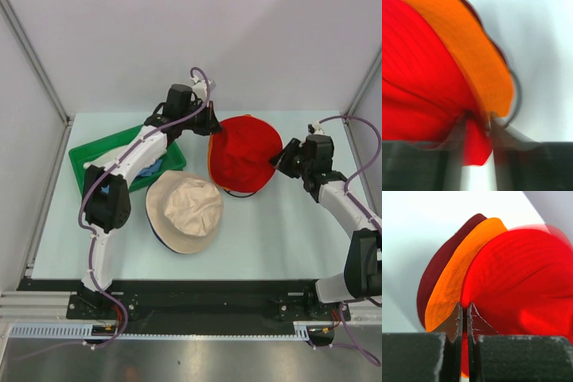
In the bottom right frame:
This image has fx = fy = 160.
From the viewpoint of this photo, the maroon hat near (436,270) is 6.0 in away.
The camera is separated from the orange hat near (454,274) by 5.9 in.
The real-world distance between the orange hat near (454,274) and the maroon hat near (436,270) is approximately 0.8 in.
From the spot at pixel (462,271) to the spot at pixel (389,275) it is 8.6 in.
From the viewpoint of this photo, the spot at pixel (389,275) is 11.8 in away.
